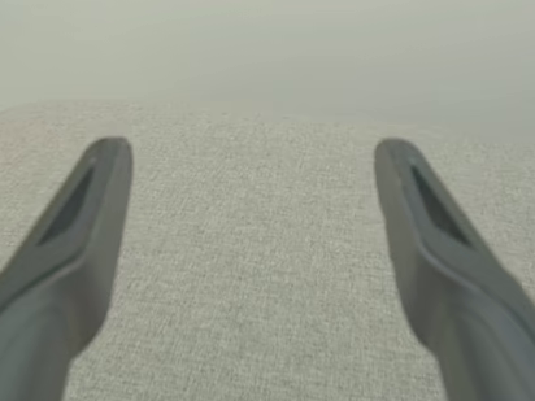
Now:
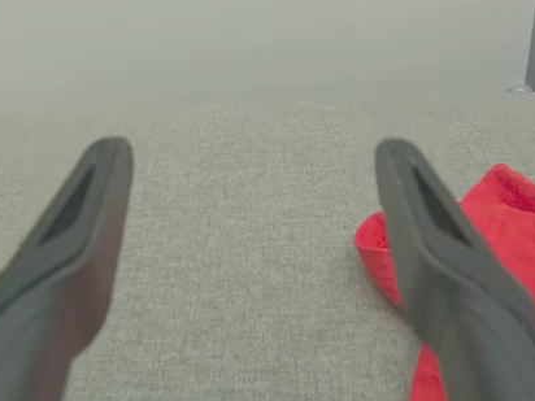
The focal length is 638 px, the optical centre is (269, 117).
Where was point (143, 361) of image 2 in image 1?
[244, 375]
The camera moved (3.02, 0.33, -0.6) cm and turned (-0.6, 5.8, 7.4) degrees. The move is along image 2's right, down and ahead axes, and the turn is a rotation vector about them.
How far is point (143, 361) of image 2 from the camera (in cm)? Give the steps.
Same point in image 1: (244, 375)
Lens distortion: small
Corrected for the turn = (244, 375) rotated by (0.6, -5.8, -7.4) degrees = (213, 374)
Parallax in x = 213 - 143 = 70 px
Pixels from centre = 213 - 269 = -56 px
Depth = (focal length * move right - pixels from centre * move ahead) / parallax = (638 * 3.02 - (-56) * (-0.6)) / 70 = (1926.76 - 33.6) / 70 = 1893.16 / 70 = 27.0 cm
